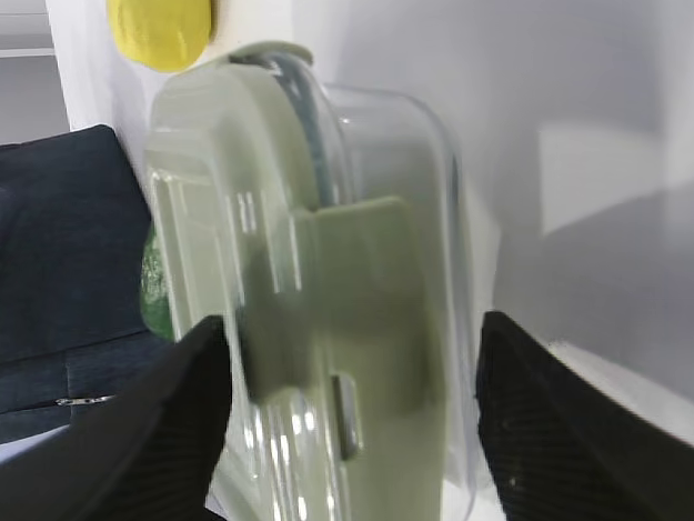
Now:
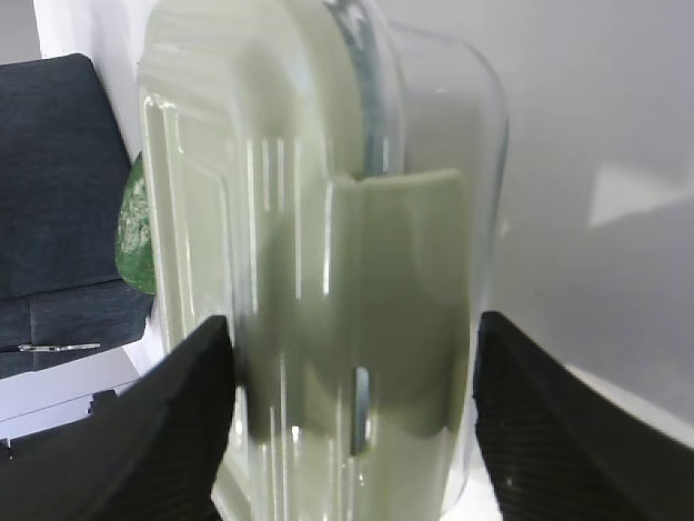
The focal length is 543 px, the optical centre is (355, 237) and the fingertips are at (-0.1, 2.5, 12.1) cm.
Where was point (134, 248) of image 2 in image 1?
[157, 298]
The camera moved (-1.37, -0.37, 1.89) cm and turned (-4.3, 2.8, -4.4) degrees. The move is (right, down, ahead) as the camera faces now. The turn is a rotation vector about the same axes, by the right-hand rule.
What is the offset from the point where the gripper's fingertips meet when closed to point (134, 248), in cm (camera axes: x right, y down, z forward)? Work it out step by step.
Match in image 1: (157, 298)
Lens distortion: small
Corrected for the turn = (157, 298) rotated by (4.3, -2.8, 4.4) degrees = (125, 241)
Parallax in x = 125 − 134 = -9 px, too small to triangulate
Depth ≈ 29.1 cm
Right of the camera = (x − centre x) × depth / focal length = (134 − 355) × 29.1 / 543 = -11.8 cm
Down from the camera = (y − centre y) × depth / focal length = (248 − 237) × 29.1 / 543 = 0.6 cm
Offset = (right, down, depth) − fingertips = (-11.8, 0.6, 29.1) − (-0.1, 2.5, 12.1) = (-11.7, -1.9, 17.0) cm
Would the fingertips close on that exact spot? no
